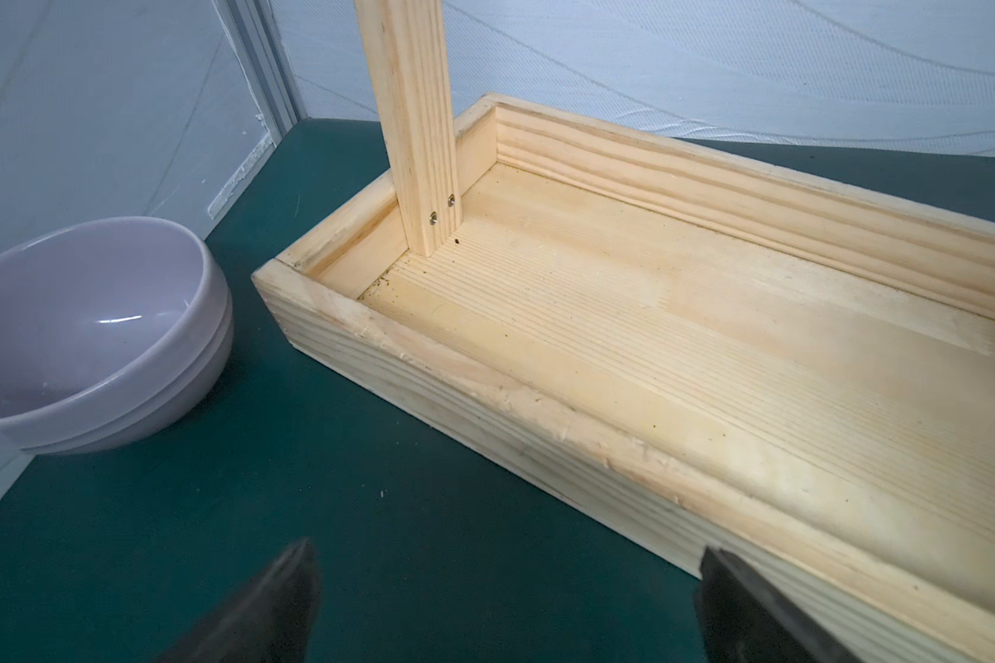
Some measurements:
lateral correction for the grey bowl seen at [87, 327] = left
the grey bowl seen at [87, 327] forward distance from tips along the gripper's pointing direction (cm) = 13.7
